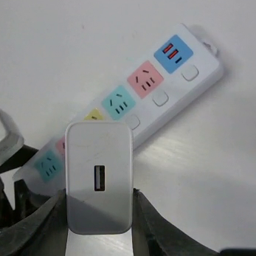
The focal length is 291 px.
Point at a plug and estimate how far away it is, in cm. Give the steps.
Location: (99, 170)
Opposite edges: (98, 121), (98, 233)
Size in the image = 233 - 121 = 112 px
True size: about 5.3 cm
Depth = focal length * true size / size in the image = 291 * 5.3 / 112 = 13.8 cm
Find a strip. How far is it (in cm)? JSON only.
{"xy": [156, 82], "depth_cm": 33.9}
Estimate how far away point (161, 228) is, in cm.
9.5
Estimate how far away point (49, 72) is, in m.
0.44
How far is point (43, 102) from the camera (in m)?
0.44
